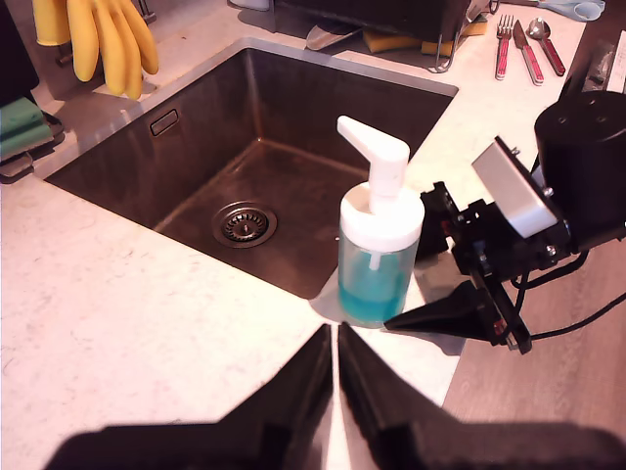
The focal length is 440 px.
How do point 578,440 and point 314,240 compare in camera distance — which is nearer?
point 578,440

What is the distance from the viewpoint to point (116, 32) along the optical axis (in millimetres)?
465

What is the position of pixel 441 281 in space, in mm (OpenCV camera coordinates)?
(108, 35, 409)

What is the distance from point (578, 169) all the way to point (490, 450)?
293mm

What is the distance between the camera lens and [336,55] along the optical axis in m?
0.730

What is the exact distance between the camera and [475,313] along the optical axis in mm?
328

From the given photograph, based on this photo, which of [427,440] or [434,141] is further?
[434,141]

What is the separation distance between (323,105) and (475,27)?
0.292 meters

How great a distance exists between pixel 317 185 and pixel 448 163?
0.346m

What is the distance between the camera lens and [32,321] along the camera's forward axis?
38.2cm

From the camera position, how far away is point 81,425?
0.320 m

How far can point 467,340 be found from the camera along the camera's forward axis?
37.1 centimetres

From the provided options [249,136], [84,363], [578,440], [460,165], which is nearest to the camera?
[578,440]

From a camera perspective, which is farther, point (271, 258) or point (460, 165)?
point (271, 258)

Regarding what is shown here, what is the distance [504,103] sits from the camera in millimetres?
623

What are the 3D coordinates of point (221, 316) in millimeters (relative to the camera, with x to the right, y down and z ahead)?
(-89, 64, 384)

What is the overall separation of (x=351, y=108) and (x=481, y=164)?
0.502m

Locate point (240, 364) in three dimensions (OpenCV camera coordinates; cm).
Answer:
(-6.7, 9.6, 35.2)

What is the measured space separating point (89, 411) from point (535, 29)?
2.782ft

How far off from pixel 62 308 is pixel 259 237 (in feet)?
1.261

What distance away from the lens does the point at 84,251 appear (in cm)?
43.7

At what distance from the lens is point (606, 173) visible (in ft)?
0.952

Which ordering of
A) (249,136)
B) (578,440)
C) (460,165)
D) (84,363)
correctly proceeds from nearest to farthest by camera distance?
(578,440), (84,363), (460,165), (249,136)
